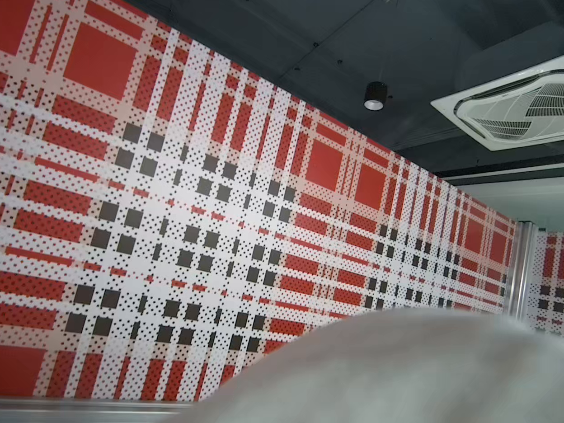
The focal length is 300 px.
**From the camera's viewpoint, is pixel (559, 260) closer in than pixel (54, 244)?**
no

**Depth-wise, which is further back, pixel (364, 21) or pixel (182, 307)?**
It would be pixel (364, 21).

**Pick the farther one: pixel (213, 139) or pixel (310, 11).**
Pixel (310, 11) is the farther one.

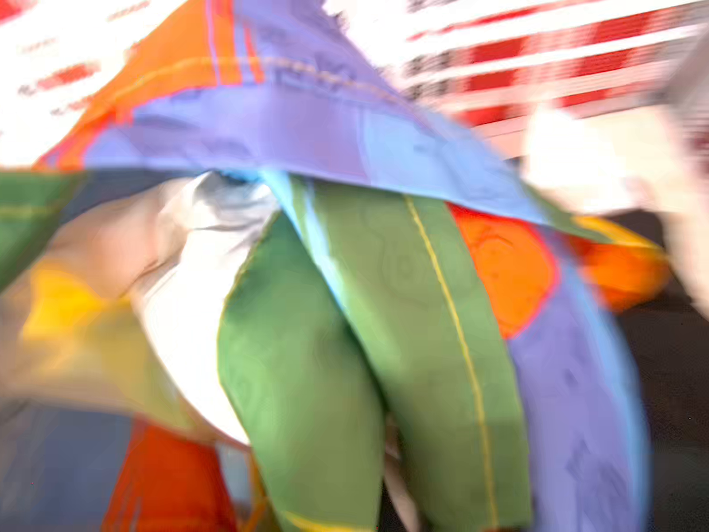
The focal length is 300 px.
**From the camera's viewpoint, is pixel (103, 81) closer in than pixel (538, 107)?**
yes

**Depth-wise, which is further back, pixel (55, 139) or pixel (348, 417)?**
It would be pixel (55, 139).

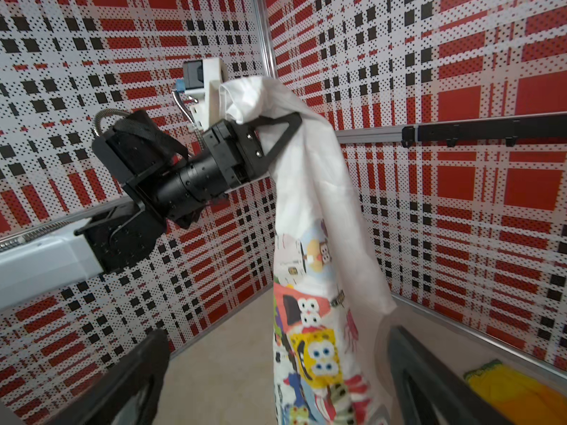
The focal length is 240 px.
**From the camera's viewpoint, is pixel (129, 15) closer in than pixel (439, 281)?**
yes

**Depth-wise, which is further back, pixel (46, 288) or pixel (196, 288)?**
It would be pixel (196, 288).

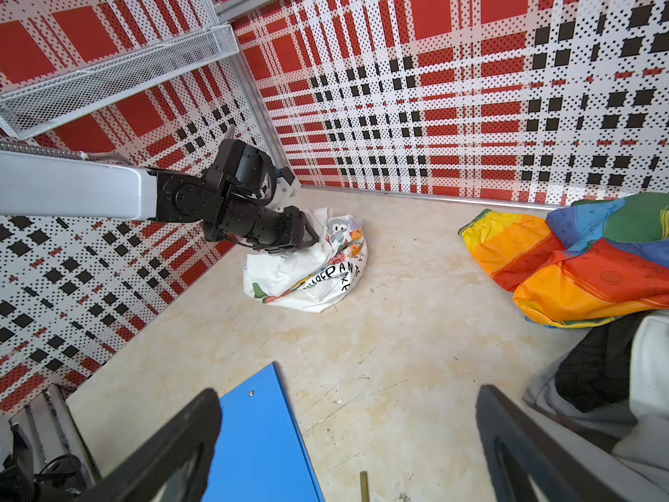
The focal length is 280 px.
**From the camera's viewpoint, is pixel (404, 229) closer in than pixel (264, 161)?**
no

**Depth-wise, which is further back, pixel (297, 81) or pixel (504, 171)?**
It would be pixel (297, 81).

